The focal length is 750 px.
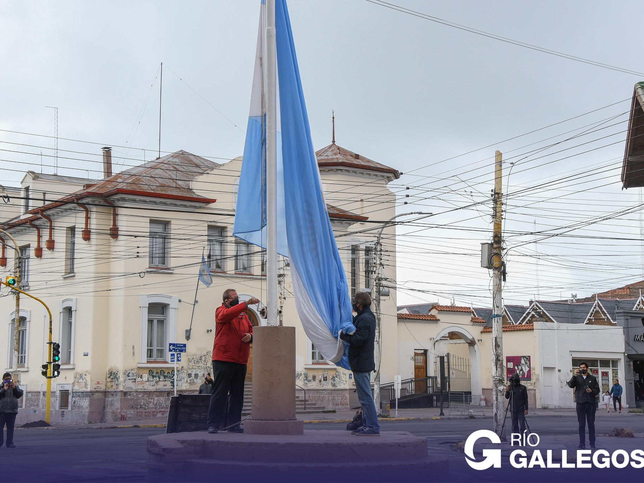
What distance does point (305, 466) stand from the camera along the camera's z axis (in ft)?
26.7

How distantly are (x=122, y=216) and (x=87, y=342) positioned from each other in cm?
549

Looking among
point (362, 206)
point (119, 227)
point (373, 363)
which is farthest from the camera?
point (362, 206)

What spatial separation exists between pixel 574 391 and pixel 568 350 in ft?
97.3

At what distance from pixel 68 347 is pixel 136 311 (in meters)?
4.18

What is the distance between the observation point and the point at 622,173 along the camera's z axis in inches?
844

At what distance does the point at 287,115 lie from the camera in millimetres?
10769

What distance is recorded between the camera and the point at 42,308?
3408cm

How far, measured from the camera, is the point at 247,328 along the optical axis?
10513mm

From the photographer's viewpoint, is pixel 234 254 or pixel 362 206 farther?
pixel 362 206

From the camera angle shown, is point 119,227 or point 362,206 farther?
point 362,206

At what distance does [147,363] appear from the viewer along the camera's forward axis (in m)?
31.3

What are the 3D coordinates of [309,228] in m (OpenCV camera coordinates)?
(-0.18, -0.19, 10.63)

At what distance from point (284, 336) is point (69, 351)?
25.9 meters

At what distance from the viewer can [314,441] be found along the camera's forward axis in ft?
27.9

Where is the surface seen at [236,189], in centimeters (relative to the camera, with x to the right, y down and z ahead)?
(-384, -235, 3377)

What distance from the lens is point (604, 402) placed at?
45094mm

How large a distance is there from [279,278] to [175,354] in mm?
5743

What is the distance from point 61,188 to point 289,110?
94.9 ft

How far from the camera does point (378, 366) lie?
31.4 meters

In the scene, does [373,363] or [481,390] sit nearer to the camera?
[373,363]

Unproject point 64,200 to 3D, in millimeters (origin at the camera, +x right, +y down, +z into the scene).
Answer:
(-11033, -1760, 32006)

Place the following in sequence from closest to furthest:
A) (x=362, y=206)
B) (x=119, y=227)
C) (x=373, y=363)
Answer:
(x=373, y=363) < (x=119, y=227) < (x=362, y=206)
